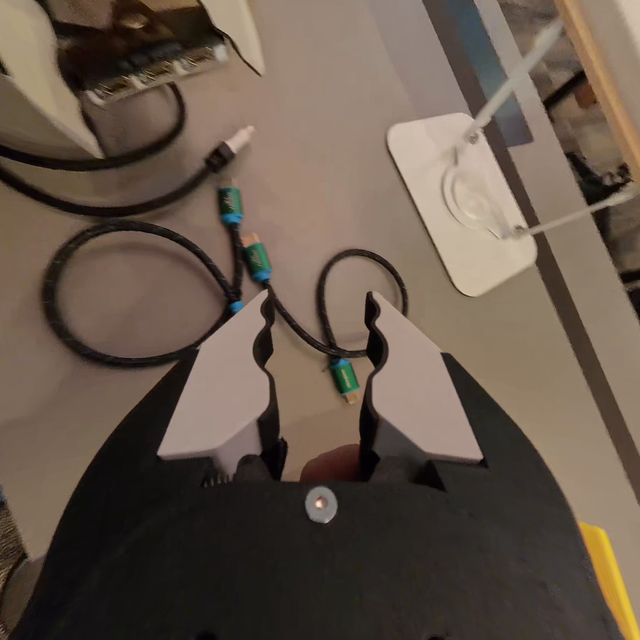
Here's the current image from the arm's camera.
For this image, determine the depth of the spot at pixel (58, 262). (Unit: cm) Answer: 18.2
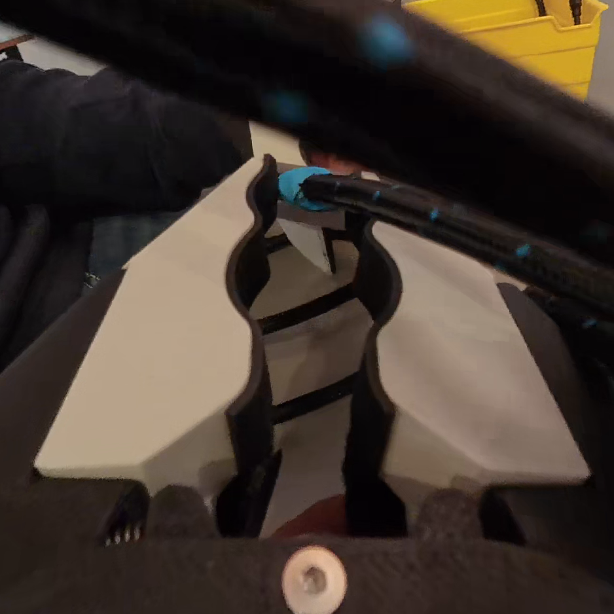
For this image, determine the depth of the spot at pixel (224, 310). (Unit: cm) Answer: 8.7
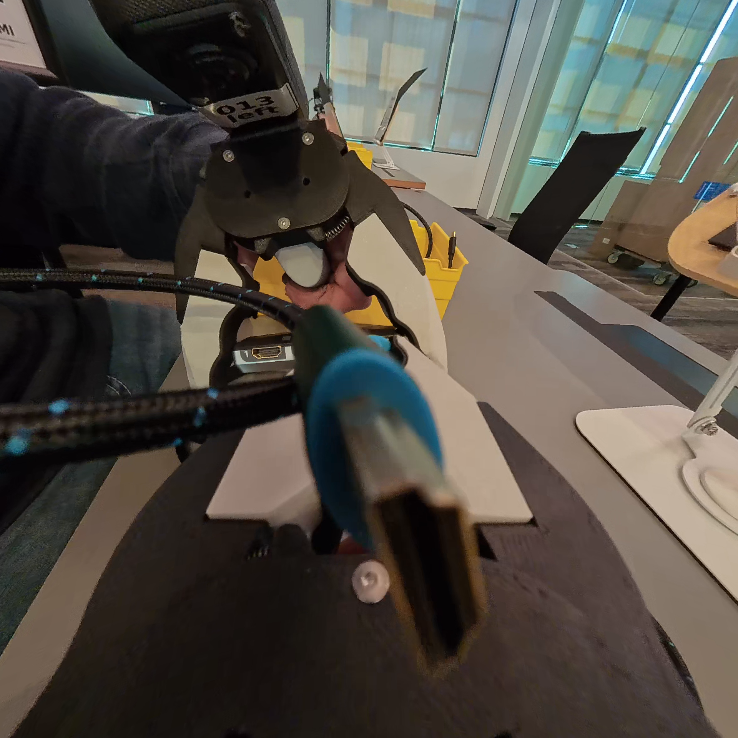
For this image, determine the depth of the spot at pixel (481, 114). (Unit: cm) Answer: 419.5
